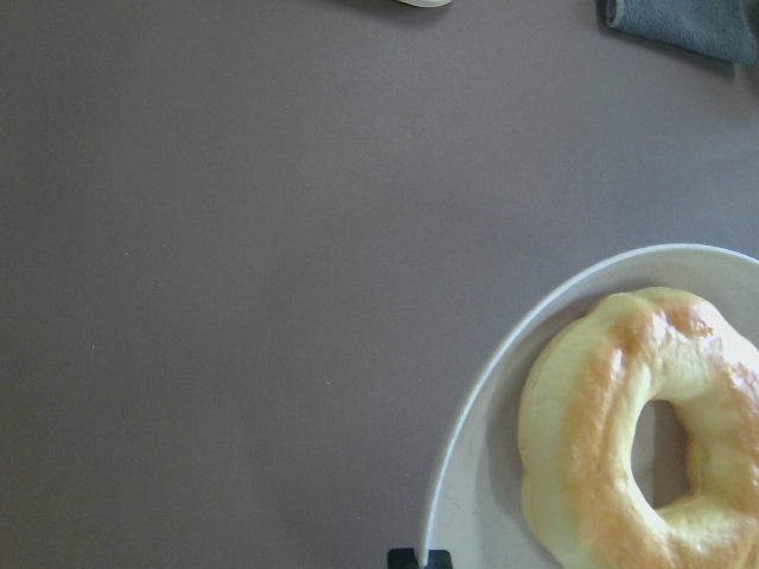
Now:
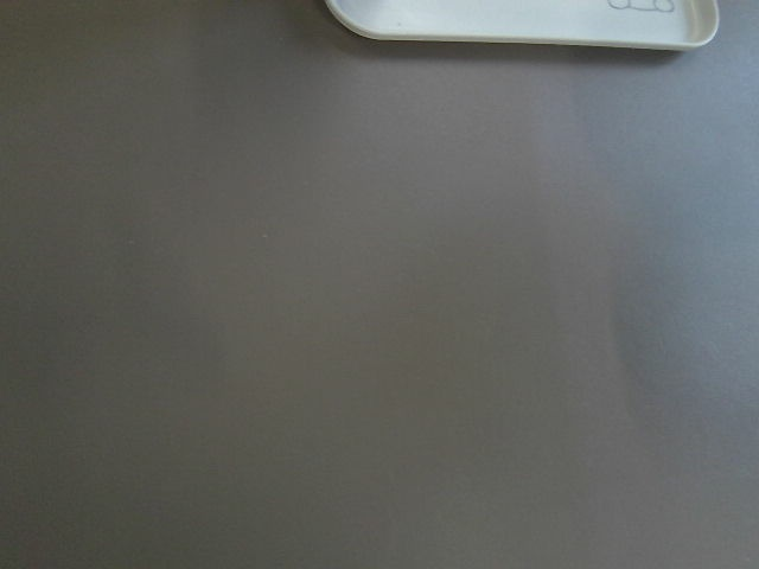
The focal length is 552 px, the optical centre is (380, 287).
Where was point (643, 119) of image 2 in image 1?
[413, 103]
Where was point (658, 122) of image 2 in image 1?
[435, 113]
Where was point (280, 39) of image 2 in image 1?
out of view
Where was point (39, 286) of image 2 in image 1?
out of view
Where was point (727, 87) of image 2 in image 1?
[549, 96]
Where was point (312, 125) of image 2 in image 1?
out of view
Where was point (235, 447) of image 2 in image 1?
out of view
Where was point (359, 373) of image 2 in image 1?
out of view
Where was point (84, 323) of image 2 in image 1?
out of view
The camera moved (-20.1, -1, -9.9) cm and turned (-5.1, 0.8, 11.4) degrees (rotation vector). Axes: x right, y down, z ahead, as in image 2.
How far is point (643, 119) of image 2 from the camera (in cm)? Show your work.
In image 1: (413, 103)
Lens distortion: small
Without the rotation = (413, 103) rotated by (5.1, -0.8, -11.4) degrees = (363, 45)
Shift in x = 363 − 643 = -280 px
Pixels from centre = 363 − 380 = -17 px
Depth = (focal length × move right − pixels from centre × move ahead) ÷ shift = (552 × (-20.1) − (-17) × (-9.9)) ÷ (-280) = (-11095.2 − 168.3) ÷ (-280) = -11263.5 ÷ (-280) = 40.2 cm
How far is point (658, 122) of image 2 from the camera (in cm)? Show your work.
In image 1: (435, 113)
Lens distortion: small
Without the rotation = (435, 113) rotated by (5.1, -0.8, -11.4) degrees = (387, 51)
Shift in x = 387 − 658 = -271 px
Pixels from centre = 387 − 380 = 7 px
Depth = (focal length × move right − pixels from centre × move ahead) ÷ shift = (552 × (-20.1) − 7 × (-9.9)) ÷ (-271) = (-11095.2 − (-69.3)) ÷ (-271) = -11025.9 ÷ (-271) = 40.7 cm
